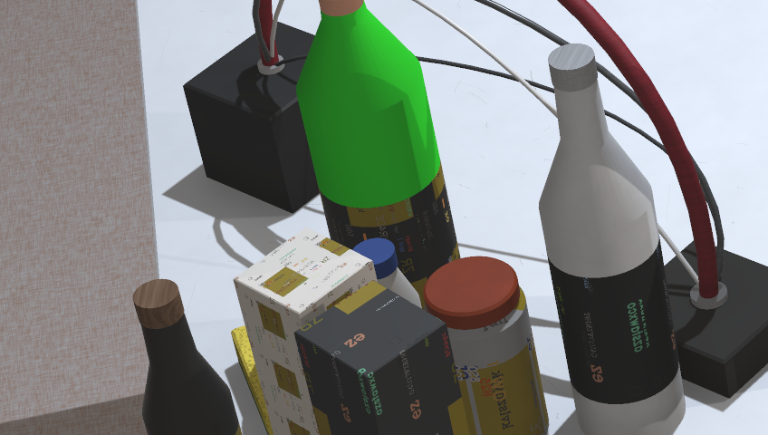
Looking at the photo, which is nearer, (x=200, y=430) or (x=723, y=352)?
(x=200, y=430)

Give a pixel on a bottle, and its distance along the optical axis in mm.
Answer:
[375,141], 2095 mm

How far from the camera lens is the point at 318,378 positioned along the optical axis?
196.9 centimetres

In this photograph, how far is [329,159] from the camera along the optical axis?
2.115 metres

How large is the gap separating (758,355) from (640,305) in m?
0.138

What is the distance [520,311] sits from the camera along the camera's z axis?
2.068 meters

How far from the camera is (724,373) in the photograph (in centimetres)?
212.3

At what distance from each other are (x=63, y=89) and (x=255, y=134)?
1605 mm

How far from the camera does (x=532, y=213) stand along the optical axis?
235.1 cm

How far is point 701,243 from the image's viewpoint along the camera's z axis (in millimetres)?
2130

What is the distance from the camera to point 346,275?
6.593 feet

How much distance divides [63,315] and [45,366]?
91 millimetres

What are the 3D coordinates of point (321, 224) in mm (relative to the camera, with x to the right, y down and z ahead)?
(-49, 5, 2389)

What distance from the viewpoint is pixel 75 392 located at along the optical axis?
343.9 cm

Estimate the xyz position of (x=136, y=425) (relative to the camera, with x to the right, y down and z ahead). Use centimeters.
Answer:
(-27.2, 22.8, 337.3)

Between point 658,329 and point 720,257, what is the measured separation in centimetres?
11.8

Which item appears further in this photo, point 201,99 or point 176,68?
point 176,68

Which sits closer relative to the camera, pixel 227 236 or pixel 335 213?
pixel 335 213
